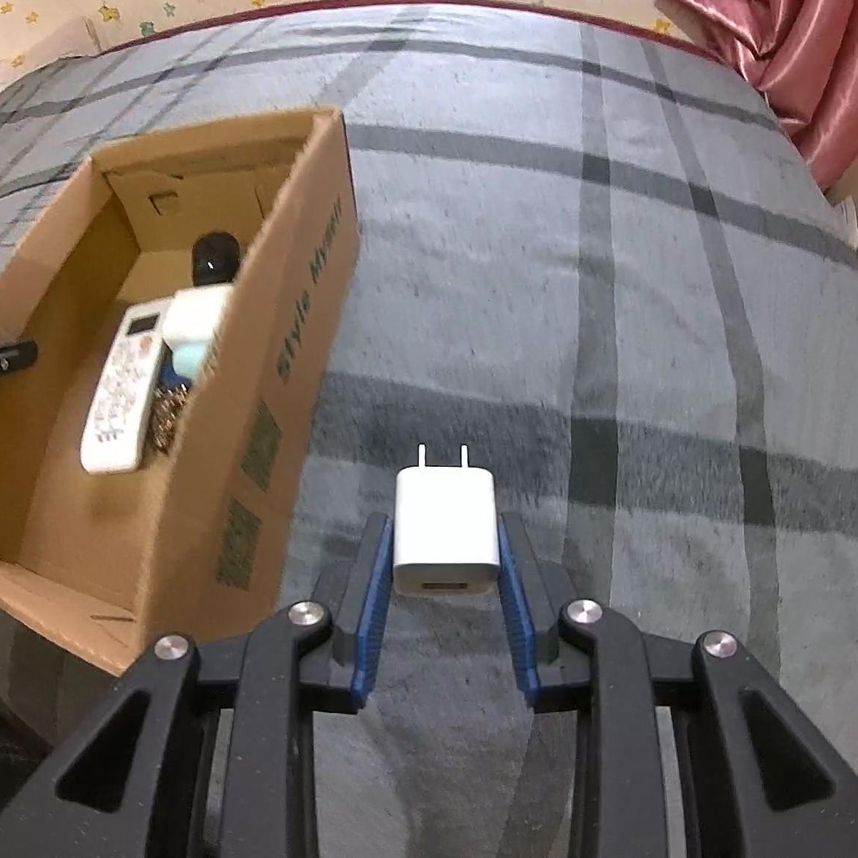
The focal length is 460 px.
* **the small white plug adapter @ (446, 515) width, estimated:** 2.6 cm
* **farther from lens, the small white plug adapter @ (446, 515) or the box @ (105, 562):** The box
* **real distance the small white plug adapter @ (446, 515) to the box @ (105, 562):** 23.6 cm
